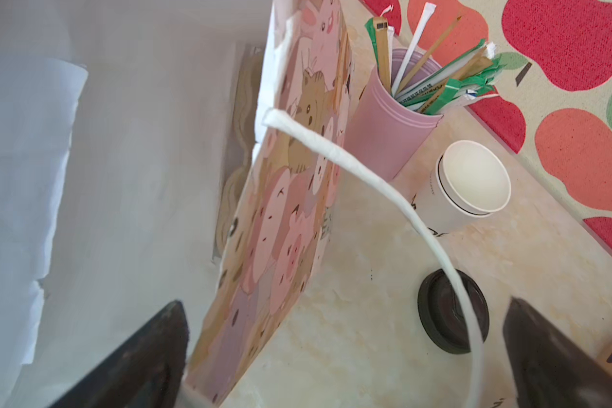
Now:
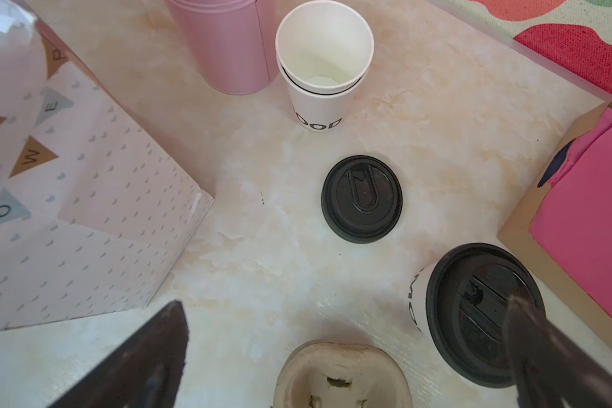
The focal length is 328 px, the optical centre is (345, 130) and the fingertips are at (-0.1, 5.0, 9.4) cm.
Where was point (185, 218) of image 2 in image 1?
[312, 264]
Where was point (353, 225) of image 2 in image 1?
[452, 330]
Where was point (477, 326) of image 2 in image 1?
out of view
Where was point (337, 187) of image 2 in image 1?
[441, 290]
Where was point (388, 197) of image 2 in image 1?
[477, 317]
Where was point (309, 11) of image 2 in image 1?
[466, 146]
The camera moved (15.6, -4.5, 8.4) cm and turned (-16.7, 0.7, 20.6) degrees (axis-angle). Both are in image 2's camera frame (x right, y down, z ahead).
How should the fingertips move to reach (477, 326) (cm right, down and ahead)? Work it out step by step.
Same point in image 1: out of view, so can't triangulate
Depth by eye: about 22.6 cm
Right of the camera: about 9.2 cm
Down from the camera: about 12.7 cm
From the fingertips = (right, down, depth) - fingertips = (9.2, 12.7, 22.6) - (-0.1, 5.0, 9.4) = (9.3, 7.7, 13.2) cm
Between the fingers? no
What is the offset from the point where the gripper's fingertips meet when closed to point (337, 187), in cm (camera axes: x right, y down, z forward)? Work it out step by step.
Same point in image 1: (441, 290)
Lens distortion: small
With the camera's turn undone = (441, 290) rotated by (16.7, -0.7, -20.6) degrees = (460, 147)
Disparity in x = 460 - 337 = 123 px
Pixels from centre = 460 - 345 = 115 px
Depth = (focal length * move right - pixels from centre * move ahead) / disparity = (328 * 15.6 - 115 * 8.4) / 123 = (5116.8 - 966) / 123 = 4150.8 / 123 = 33.7 cm
Right of the camera: about -0.7 cm
Down from the camera: about 5.5 cm
From the fingertips = (right, down, depth) - fingertips = (-0.7, 5.5, 33.7) - (-0.1, 5.0, 9.4) = (-0.6, 0.5, 24.3) cm
Between the fingers? no
